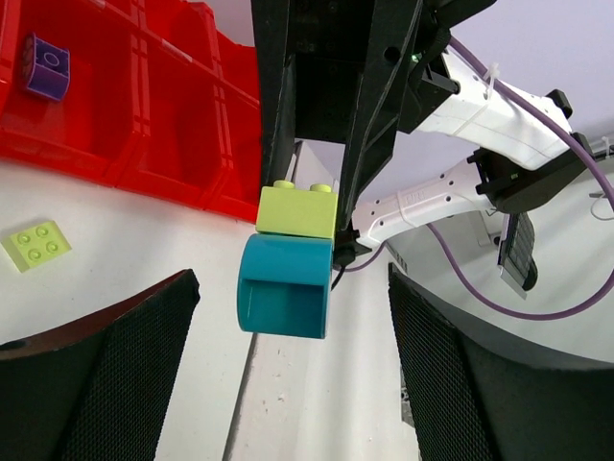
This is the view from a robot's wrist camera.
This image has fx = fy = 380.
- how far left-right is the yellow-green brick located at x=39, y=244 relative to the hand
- For the yellow-green brick located at x=39, y=244: 0.232 m to the left.
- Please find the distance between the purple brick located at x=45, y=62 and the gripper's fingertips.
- Something like 0.365 m.
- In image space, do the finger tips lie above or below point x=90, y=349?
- The finger tips appear above point x=90, y=349 in the image.
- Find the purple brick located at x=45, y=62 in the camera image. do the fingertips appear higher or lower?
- In the camera image, the fingertips appear lower than the purple brick located at x=45, y=62.
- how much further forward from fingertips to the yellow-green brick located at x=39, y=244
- Something like 0.118 m.
